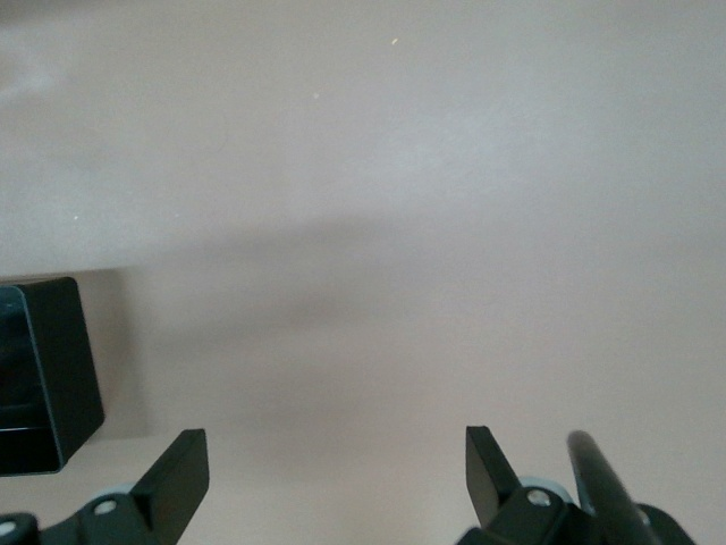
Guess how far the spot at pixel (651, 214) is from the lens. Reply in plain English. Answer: The spot at pixel (651, 214) is at a depth of 559 millimetres.
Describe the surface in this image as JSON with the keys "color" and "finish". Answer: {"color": "light grey-beige", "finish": "smooth, slightly shiny"}
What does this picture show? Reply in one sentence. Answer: A black, open-fronted box-like object sits at the left edge of a mostly bare, pale surface, with the dark fingers of a gripper reaching in from the bottom.
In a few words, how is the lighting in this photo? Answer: Soft and dim, with faint shadows
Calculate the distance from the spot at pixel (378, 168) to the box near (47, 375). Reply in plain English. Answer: The direct distance between the spot at pixel (378, 168) and the box near (47, 375) works out to 472 millimetres.
